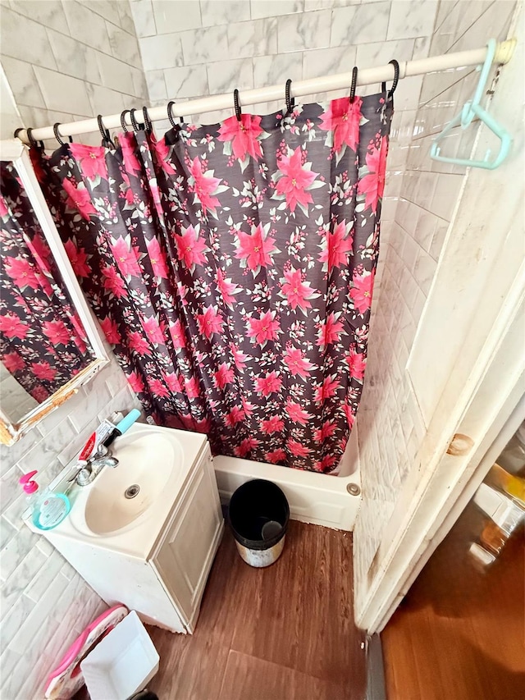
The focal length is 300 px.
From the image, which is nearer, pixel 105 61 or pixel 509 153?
pixel 509 153

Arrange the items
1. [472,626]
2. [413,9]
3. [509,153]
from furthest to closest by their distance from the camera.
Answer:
[413,9] → [472,626] → [509,153]

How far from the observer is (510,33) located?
535mm

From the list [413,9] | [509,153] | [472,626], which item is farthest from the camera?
[413,9]

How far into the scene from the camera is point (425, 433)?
74cm

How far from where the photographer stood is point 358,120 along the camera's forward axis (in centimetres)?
73

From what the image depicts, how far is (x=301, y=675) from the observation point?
1.13 meters

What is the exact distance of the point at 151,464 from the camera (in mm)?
1219

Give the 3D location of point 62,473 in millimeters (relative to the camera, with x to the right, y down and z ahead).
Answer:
(-705, 435, 1057)

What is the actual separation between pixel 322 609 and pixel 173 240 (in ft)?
5.27

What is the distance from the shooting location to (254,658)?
1.18m

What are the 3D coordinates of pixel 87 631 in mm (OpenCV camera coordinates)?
(-660, 1061, 1128)

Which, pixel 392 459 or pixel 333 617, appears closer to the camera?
pixel 392 459

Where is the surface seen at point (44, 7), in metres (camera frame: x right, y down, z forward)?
(-0.66, -1.04, 0.91)

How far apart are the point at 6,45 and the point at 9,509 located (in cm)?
132

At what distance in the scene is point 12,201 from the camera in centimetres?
85

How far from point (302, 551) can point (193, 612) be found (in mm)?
540

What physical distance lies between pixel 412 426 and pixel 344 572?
955 mm

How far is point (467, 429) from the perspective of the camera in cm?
61

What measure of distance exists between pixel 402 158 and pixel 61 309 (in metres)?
1.54

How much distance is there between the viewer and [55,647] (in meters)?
1.05

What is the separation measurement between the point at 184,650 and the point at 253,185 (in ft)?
5.72

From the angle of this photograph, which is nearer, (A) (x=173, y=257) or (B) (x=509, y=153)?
(B) (x=509, y=153)
